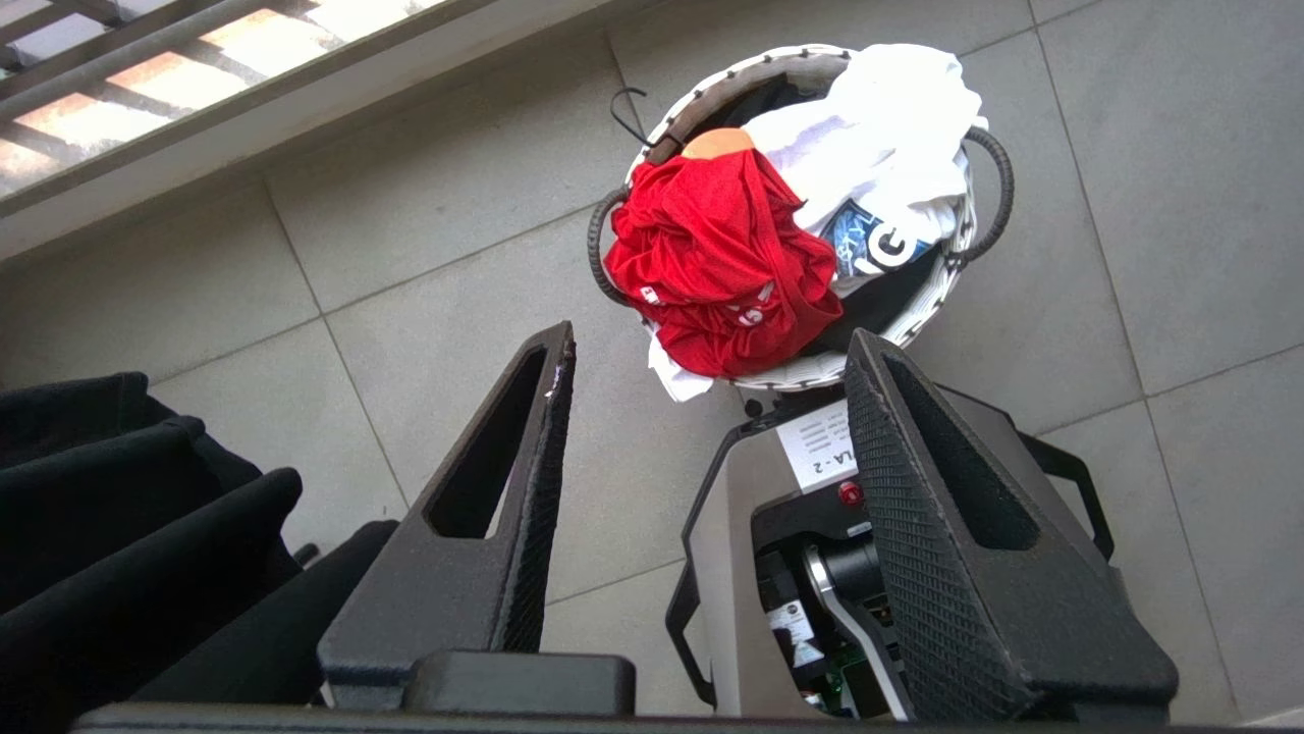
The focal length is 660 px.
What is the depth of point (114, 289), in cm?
118.1
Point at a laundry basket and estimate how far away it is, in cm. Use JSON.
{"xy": [812, 64], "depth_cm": 75.9}
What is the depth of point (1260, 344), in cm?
107.5
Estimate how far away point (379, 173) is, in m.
1.131
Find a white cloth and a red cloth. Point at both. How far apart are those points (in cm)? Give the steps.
White cloth: at (862, 144), depth ≈ 73.9 cm
Red cloth: at (721, 271), depth ≈ 65.5 cm
Offset across the image ≈ 22.9 cm
Depth offset = 73.9 - 65.5 = 8.4 cm
Total distance = √(offset across the image² + depth offset²) = √(22.9² + 8.4²) = 24.4 cm
